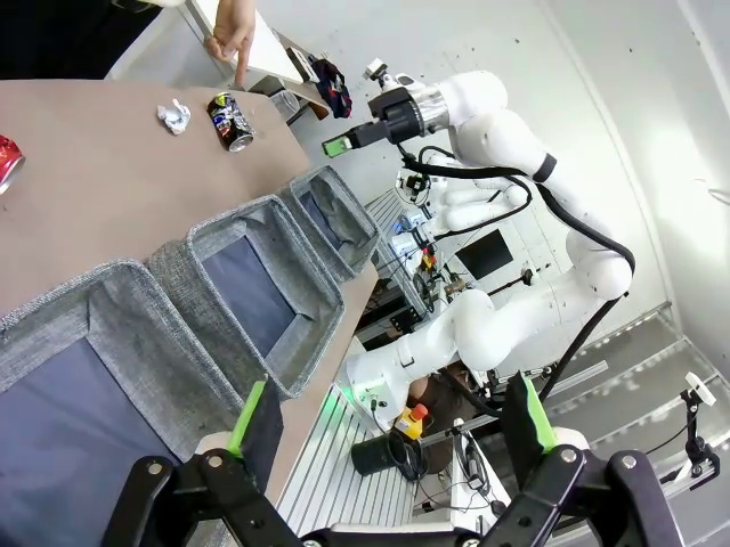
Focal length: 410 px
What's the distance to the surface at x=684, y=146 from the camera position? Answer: Close to 195.5 centimetres.
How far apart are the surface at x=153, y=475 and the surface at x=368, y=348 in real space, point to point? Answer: Just about 245.7 centimetres.
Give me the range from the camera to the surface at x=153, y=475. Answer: The surface at x=153, y=475 sits about 8.8 centimetres away.
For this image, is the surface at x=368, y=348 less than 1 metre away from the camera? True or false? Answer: False.
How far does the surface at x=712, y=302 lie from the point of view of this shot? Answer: Roughly 234.2 centimetres from the viewpoint.
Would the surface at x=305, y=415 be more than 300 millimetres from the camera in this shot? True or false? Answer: True.
